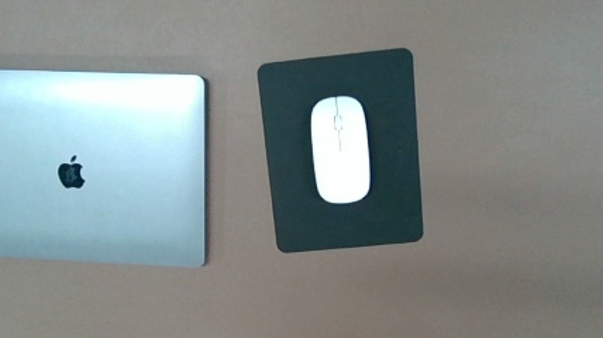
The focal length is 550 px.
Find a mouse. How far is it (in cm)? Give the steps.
Position in the image: (340, 138)
Edges: (336, 96), (344, 203)
Size in pixels = √((344 - 336)² + (203 - 96)²) = 107 px
Physical size ≈ 11.2 cm
Distance from the camera = focal length · physical size / size in pixels = 550 · 11.2 / 107 = 57.6 cm
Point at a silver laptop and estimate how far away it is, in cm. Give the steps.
Position in the image: (66, 164)
Edges: (66, 259), (71, 72)
Size in pixels = √((71 - 66)² + (259 - 72)²) = 187 px
Physical size ≈ 21.3 cm
Distance from the camera = focal length · physical size / size in pixels = 550 · 21.3 / 187 = 62.6 cm
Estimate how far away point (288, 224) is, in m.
0.617
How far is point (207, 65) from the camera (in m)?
0.586
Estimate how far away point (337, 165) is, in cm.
57.6
